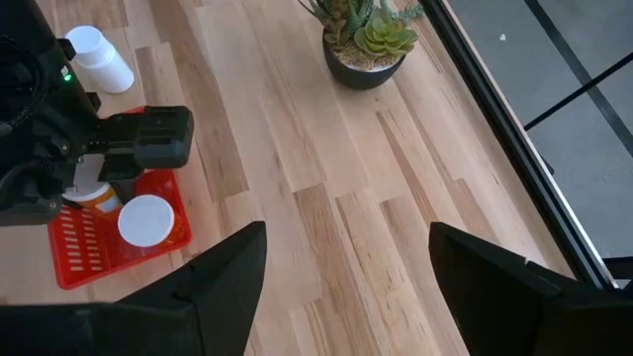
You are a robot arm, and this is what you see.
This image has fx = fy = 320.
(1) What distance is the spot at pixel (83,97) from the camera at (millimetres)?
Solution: 218 millimetres.
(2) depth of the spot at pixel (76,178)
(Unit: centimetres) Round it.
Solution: 26 centimetres.
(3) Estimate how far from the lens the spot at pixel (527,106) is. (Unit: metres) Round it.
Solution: 1.49 metres.
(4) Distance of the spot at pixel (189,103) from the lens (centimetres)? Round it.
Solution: 40 centimetres.
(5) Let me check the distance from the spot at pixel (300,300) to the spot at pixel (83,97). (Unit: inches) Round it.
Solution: 10 inches.
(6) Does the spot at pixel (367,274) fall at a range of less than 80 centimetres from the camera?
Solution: Yes.
